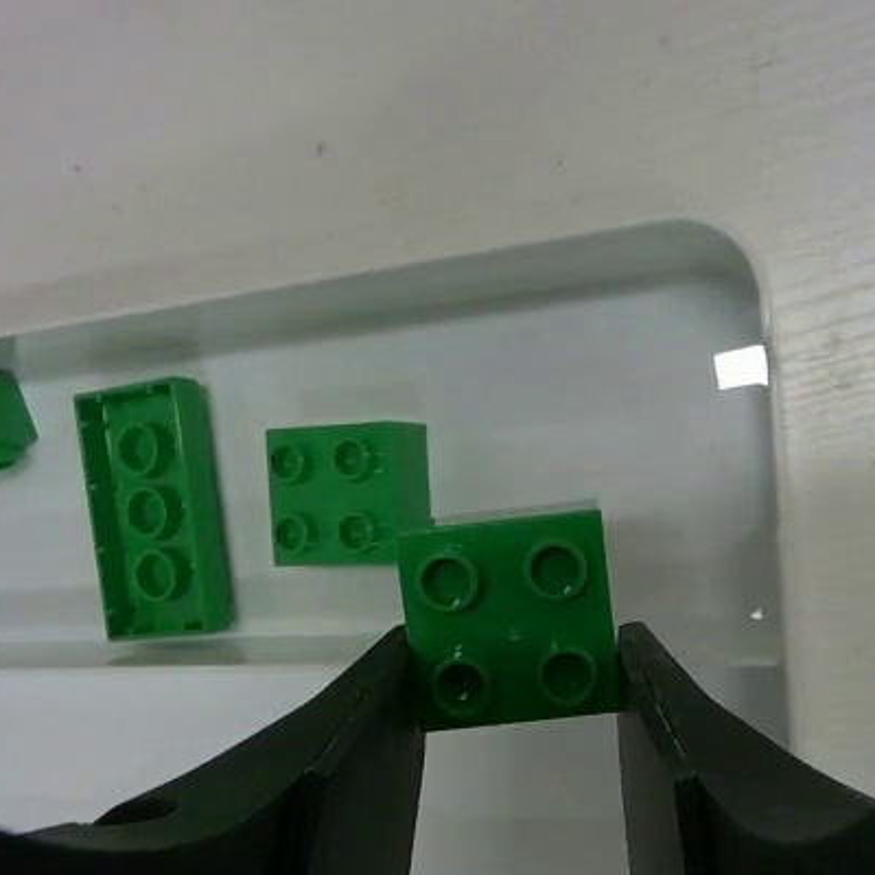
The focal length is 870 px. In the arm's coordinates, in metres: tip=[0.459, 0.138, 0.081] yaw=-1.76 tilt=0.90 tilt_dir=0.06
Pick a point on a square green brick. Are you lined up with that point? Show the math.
Square green brick: at (510, 615)
Where the gripper would land if lowered straight down: (523, 643)
Offset right in the image ~ 0.004 m
Offset up in the image ~ 0.007 m
Image right, in the arm's axes = (cos(yaw), sin(yaw)) = (cos(-1.76), sin(-1.76)) = (-0.188, -0.982)
Image up, in the arm's axes = (-sin(yaw), cos(yaw)) = (0.982, -0.188)
Move = offset right * image right + offset up * image up = 0.004 * (-0.188, -0.982) + 0.007 * (0.982, -0.188) = (0.006, -0.005) m
Goal = tip + move = (0.459, 0.138) + (0.006, -0.005) = (0.465, 0.133) m
Distance to move = sqrt(0.006**2 + (-0.005)**2) = 0.008 m
Lined up (within 0.02 m)? 0.008 < 0.02, so yes
